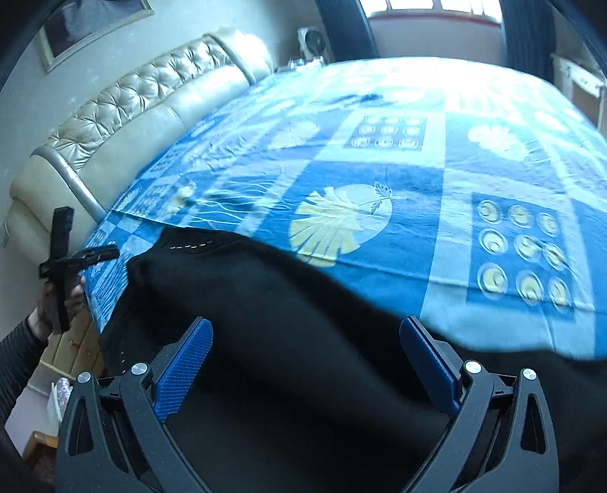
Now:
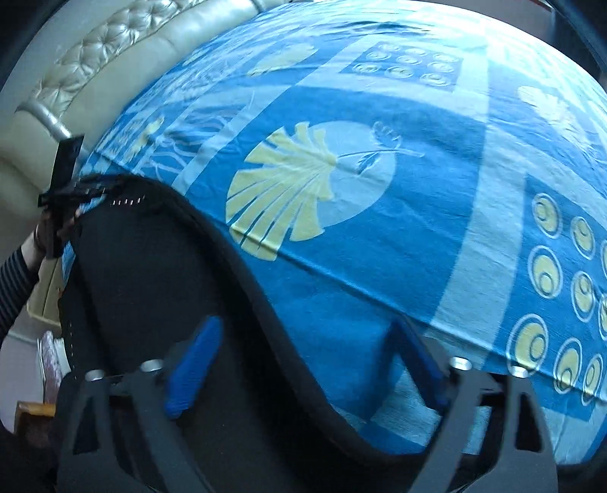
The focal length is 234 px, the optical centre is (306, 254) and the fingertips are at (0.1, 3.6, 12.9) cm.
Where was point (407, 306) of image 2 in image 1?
[414, 274]
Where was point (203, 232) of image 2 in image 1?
[280, 257]
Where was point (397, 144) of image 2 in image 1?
[390, 194]
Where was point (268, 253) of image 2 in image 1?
[329, 263]
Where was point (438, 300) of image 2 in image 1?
[430, 267]
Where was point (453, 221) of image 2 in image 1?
[429, 229]
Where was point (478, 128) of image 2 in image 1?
[439, 173]
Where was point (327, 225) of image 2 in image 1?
[361, 242]
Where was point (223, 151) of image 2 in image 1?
[275, 208]
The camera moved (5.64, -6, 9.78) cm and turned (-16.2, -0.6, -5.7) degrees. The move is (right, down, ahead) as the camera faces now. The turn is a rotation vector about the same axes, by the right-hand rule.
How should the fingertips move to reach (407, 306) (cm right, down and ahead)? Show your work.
In image 1: (414, 274)
Lens distortion: small
With the camera's turn undone = (414, 274) rotated by (16.2, 0.6, 5.7) degrees = (419, 218)
Shift in y = 218 - 306 = -88 px
Pixels from centre = 218 - 254 = -36 px
Depth = (focal length * move down - pixels from centre * move ahead) / shift = (234 * (-6) - (-36) * 9.78) / (-88) = (-1404 - (-352.08)) / (-88) = -1051.92 / (-88) = 12.0 cm
Right of the camera: about 5.6 cm
Down from the camera: about 2.9 cm
Offset = (right, down, depth) - fingertips = (5.6, 2.9, 12.0) - (0.1, 3.6, 12.9) = (5.5, -0.7, -0.9) cm
Would closing now pinch that exact spot? no
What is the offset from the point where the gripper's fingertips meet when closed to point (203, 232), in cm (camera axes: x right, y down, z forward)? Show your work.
In image 1: (280, 257)
Lens distortion: too large to triangulate
Estimated depth: about 16.0 cm
Right of the camera: about -7.6 cm
Down from the camera: about -1.6 cm
Offset = (right, down, depth) - fingertips = (-7.6, -1.6, 16.0) - (0.1, 3.6, 12.9) = (-7.7, -5.2, 3.1) cm
Would closing now pinch that exact spot? no
